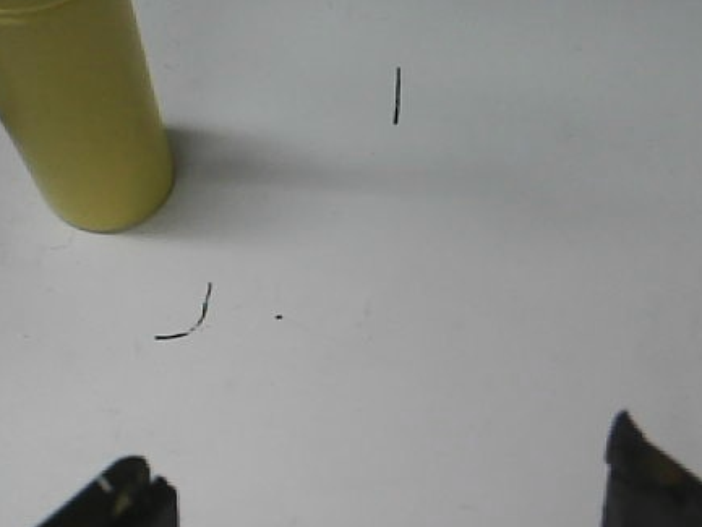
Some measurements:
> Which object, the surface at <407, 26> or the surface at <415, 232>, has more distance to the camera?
The surface at <407, 26>.
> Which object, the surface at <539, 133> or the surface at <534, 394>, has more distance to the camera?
The surface at <539, 133>.
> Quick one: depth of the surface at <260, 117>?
42.7 centimeters.
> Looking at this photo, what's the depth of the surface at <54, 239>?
38.7 centimeters.
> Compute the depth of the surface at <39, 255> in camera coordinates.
38.3 centimeters.
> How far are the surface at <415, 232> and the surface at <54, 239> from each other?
17.5 centimeters.
